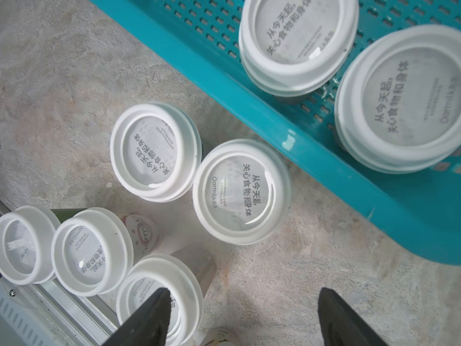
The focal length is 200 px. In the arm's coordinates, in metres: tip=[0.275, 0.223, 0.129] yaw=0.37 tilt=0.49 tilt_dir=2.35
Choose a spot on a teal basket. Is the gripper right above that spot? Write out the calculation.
Teal basket: at (455, 210)
Going straight down, the gripper lands at: (268, 233)
Offset right in the picture ≈ 0.100 m
Offset up in the picture ≈ 0.039 m
Picture right, in the arm's axes = (cos(yaw), sin(yaw)) = (cos(0.37), sin(0.37)) = (0.932, 0.362)
Picture up, in the arm's axes = (-sin(yaw), cos(yaw)) = (-0.362, 0.932)
Move = offset right · picture right + offset up · picture up = 0.100 · (0.932, 0.362) + 0.039 · (-0.362, 0.932) = (0.079, 0.073) m
Target = tip + move = (0.275, 0.223) + (0.079, 0.073) = (0.354, 0.296) m
Distance to move = √(0.079² + 0.073²) = 0.108 m
Lined up (within 0.02 m)? 0.108 ≥ 0.02, so no
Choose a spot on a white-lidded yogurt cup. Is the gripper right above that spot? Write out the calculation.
White-lidded yogurt cup: at (241, 190)
Going straight down, the gripper lands at: (268, 233)
Offset right in the picture ≈ -0.013 m
Offset up in the picture ≈ 0.046 m
Picture right, in the arm's axes = (cos(yaw), sin(yaw)) = (cos(0.37), sin(0.37)) = (0.932, 0.362)
Picture up, in the arm's axes = (-sin(yaw), cos(yaw)) = (-0.362, 0.932)
Move = offset right · picture right + offset up · picture up = -0.013 · (0.932, 0.362) + 0.046 · (-0.362, 0.932) = (-0.029, 0.038) m
Target = tip + move = (0.275, 0.223) + (-0.029, 0.038) = (0.246, 0.261) m
Distance to move = √((-0.029)² + 0.038²) = 0.048 m
Lined up (within 0.02 m)? 0.048 ≥ 0.02, so no
